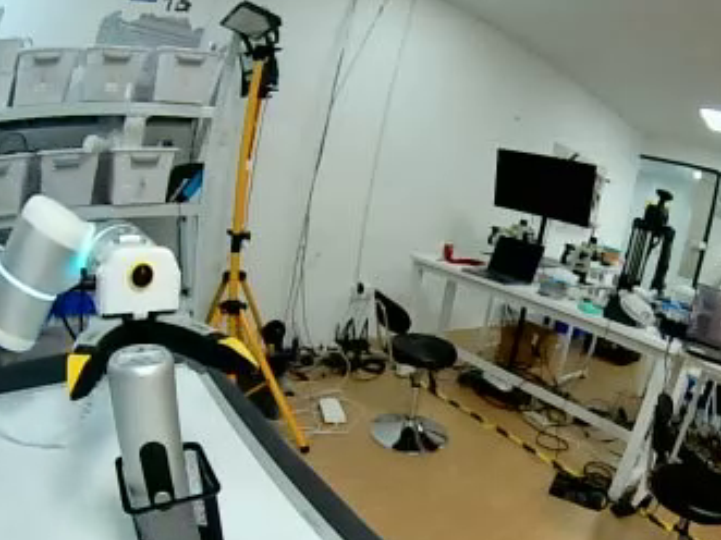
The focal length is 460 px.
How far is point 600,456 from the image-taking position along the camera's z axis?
1.945m

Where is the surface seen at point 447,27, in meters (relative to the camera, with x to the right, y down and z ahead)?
(0.521, -1.877, 3.125)

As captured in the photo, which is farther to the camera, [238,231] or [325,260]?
[325,260]

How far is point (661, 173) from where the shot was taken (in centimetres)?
482.8

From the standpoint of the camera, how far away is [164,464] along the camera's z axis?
0.294m

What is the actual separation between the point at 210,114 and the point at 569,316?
172.6cm

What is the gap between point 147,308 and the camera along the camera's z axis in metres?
0.403

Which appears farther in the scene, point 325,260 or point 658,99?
point 658,99

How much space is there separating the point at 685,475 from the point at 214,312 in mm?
2063

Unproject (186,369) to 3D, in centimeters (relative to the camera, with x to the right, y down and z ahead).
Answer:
(-30.2, 14.9, 73.2)

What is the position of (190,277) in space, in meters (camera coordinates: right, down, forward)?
(-0.867, 0.002, 2.231)

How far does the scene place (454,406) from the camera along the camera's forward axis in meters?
2.426

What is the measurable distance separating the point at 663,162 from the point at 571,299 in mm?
4300

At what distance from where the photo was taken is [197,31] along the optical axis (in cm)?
187.7

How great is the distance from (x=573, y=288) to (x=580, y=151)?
2977 mm

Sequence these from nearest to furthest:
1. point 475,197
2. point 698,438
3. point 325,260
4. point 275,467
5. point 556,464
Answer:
1. point 275,467
2. point 556,464
3. point 698,438
4. point 325,260
5. point 475,197

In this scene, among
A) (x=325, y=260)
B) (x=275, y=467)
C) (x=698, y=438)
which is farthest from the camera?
(x=325, y=260)

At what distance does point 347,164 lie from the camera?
2.942 m

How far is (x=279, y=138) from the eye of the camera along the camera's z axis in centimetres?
265.5

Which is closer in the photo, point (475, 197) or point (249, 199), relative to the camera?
point (249, 199)

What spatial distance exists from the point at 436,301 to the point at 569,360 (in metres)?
1.136

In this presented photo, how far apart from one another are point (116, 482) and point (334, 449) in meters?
1.606

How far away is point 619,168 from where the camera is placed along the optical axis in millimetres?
4829
